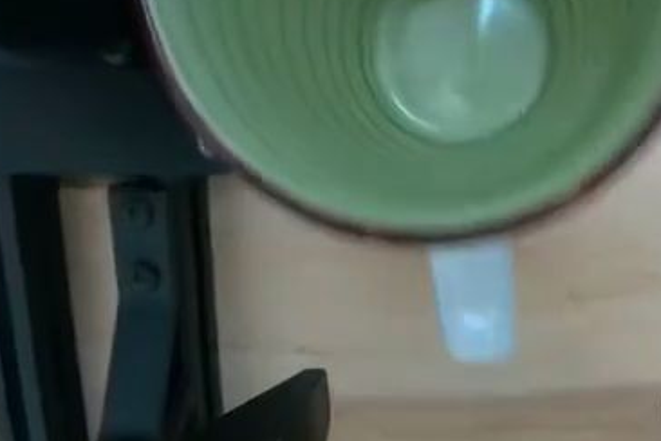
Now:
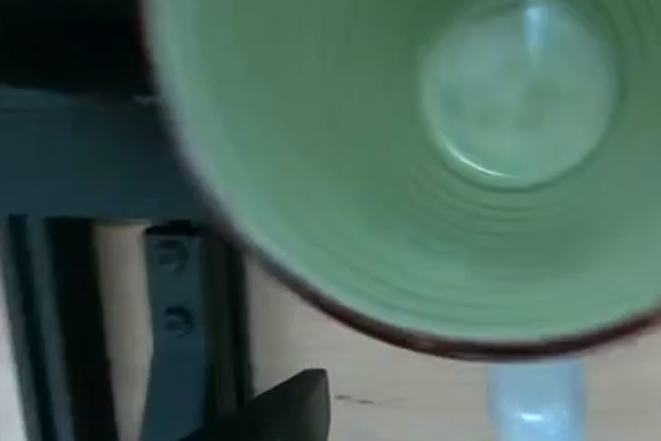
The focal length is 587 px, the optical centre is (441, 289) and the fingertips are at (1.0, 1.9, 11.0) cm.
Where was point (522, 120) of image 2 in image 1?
[469, 83]
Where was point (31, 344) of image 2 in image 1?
out of view
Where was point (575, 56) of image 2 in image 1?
[514, 28]
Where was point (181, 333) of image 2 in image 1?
[148, 286]
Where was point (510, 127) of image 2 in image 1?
[457, 89]
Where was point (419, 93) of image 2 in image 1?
[374, 59]
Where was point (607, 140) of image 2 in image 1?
[542, 96]
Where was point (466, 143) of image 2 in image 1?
[417, 105]
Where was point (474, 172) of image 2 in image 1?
[424, 130]
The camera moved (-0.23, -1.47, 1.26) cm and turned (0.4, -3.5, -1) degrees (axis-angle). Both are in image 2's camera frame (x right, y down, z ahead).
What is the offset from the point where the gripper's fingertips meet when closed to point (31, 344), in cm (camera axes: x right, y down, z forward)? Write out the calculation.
Match in image 1: out of view, so can't triangulate
Estimated depth ≈ 19.0 cm
Right of the camera = (x − centre x) × depth / focal length = (31 − 441) × 19.0 / 587 = -13.3 cm
Down from the camera = (y − centre y) × depth / focal length = (344 − 289) × 19.0 / 587 = 1.8 cm
From the fingertips = (right, down, depth) − fingertips = (-13.3, 1.8, 19.0) − (1.0, 1.9, 11.0) = (-14.3, -0.1, 8.0) cm
Is that point where the fingertips would close? no
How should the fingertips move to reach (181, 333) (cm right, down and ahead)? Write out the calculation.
Match in image 1: (148, 286)
Lens distortion: small
Corrected for the turn = (148, 286) rotated by (-0.4, 3.5, 1) degrees = (192, 285)
Disparity in y = 285 − 333 = -48 px
Pixels from centre = 285 − 289 = -4 px
Depth = (focal length × move down − pixels from centre × move ahead) / disparity = (587 × (-1.47) − (-4) × 1.26) / (-48) = (-862.89 − (-5.04)) / (-48) = -857.85 / (-48) = 17.9 cm
Right of the camera = (x − centre x) × depth / focal length = (181 − 441) × 17.9 / 587 = -7.9 cm
Down from the camera = (y − centre y) × depth / focal length = (333 − 289) × 17.9 / 587 = 1.3 cm
From the fingertips = (right, down, depth) − fingertips = (-7.9, 1.3, 17.9) − (1.0, 1.9, 11.0) = (-8.9, -0.6, 6.9) cm
Is that point where the fingertips would close? no
